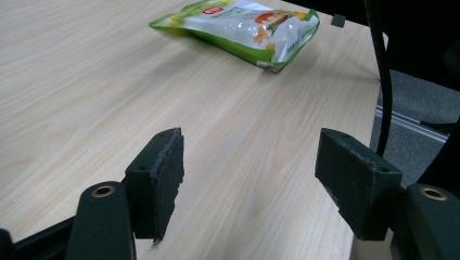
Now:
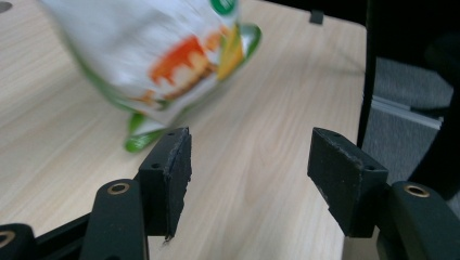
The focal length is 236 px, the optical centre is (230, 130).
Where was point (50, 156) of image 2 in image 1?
[101, 116]
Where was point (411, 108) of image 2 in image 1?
[421, 122]
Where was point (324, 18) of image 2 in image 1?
[346, 22]
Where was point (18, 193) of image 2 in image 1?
[76, 143]
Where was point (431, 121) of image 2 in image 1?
[440, 137]
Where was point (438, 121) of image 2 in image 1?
[446, 137]
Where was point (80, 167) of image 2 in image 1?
[127, 127]
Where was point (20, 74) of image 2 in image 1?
[71, 48]
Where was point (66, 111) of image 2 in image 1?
[113, 81]
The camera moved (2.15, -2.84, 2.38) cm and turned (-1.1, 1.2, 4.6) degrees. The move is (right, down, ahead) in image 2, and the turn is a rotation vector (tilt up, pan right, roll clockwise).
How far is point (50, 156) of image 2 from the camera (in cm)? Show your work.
Same point in image 1: (101, 116)
Lens distortion: small
Corrected for the turn = (101, 116) rotated by (1.1, -1.2, -4.6) degrees = (93, 122)
Shift in x = 93 - 50 = 43 px
Pixels from centre = 93 - 230 = -137 px
Depth = (focal length * move right - pixels from centre * move ahead) / shift = (236 * 2.15 - (-137) * 2.38) / 43 = (507.4 - (-326.06)) / 43 = 833.46 / 43 = 19.4 cm
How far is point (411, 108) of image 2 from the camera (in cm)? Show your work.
Same point in image 1: (421, 122)
Lens distortion: small
Corrected for the turn = (421, 122) rotated by (1.1, -1.2, -4.6) degrees = (412, 103)
Shift in y = 103 - 108 = -5 px, too small to triangulate
Depth ~ 118.2 cm
